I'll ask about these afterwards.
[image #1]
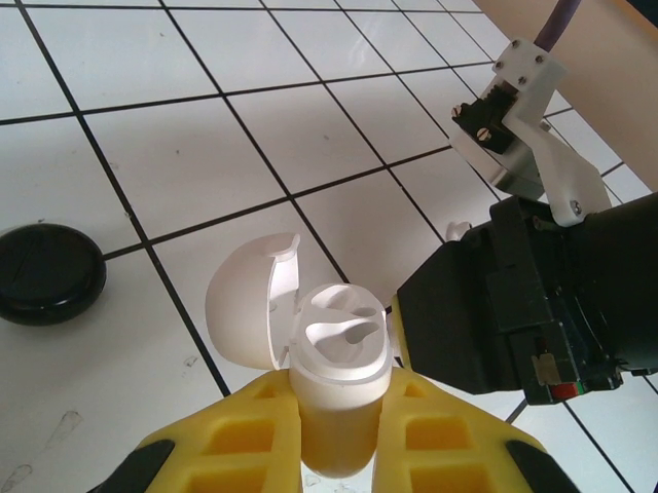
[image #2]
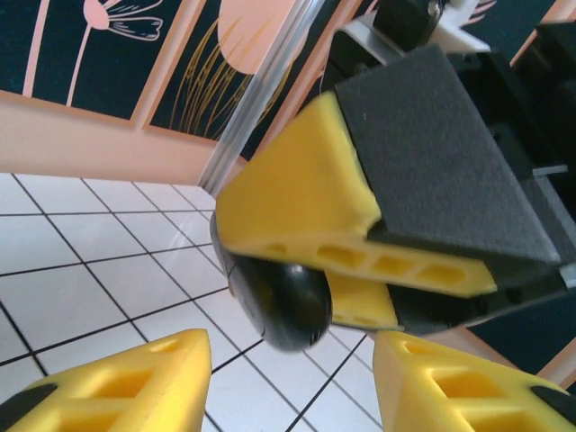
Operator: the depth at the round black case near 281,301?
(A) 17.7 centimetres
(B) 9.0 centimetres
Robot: (B) 9.0 centimetres
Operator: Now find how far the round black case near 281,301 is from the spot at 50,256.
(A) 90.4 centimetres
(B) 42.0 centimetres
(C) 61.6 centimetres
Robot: (B) 42.0 centimetres
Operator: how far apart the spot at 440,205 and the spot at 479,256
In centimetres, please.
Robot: 1.2 centimetres
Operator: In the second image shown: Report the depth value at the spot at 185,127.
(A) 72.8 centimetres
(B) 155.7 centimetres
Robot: (A) 72.8 centimetres
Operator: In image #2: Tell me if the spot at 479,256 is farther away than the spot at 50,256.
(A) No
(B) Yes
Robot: (A) No
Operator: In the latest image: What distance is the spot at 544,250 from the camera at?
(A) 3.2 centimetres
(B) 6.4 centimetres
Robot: (B) 6.4 centimetres
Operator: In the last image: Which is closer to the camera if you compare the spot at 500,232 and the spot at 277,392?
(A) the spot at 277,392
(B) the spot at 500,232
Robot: (B) the spot at 500,232
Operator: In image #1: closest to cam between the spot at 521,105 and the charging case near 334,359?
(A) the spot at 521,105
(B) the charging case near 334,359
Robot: (B) the charging case near 334,359
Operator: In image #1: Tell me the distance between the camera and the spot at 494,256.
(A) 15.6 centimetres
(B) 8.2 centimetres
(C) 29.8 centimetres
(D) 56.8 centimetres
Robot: (A) 15.6 centimetres
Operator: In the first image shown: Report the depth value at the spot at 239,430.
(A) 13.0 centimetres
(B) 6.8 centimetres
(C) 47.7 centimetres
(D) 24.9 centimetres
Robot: (B) 6.8 centimetres
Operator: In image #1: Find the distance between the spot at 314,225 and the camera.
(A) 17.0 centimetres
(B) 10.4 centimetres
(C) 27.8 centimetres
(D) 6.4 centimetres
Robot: (C) 27.8 centimetres
